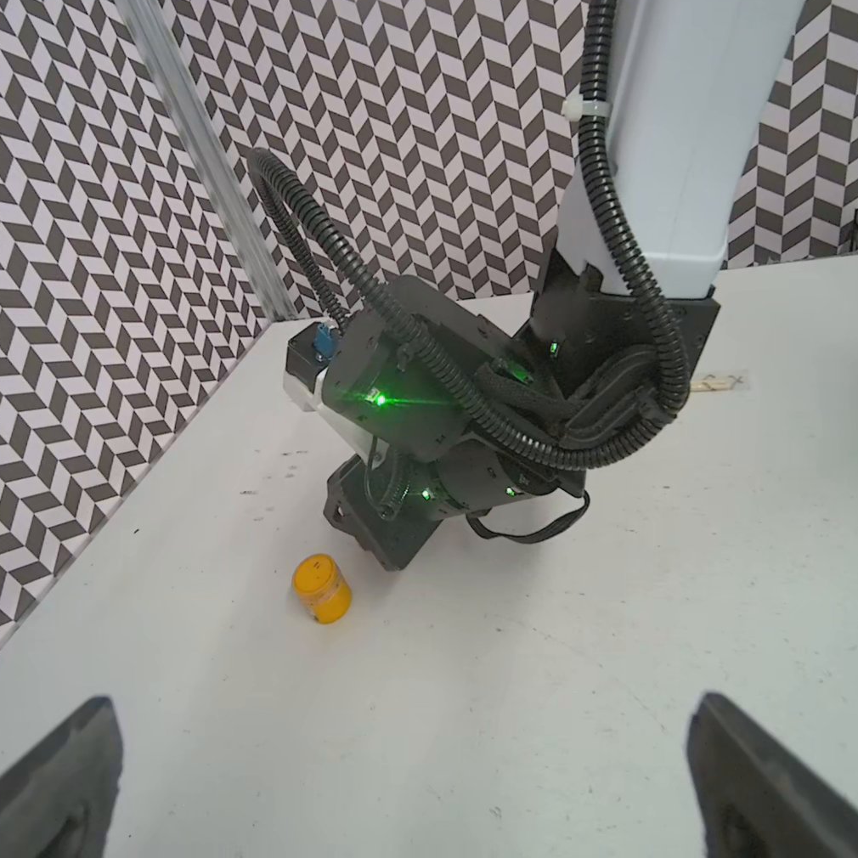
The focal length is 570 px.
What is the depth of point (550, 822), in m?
0.276
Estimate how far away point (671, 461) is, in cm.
40.9
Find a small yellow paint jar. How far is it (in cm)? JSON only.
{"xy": [318, 579], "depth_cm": 39.2}
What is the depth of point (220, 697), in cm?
39.1
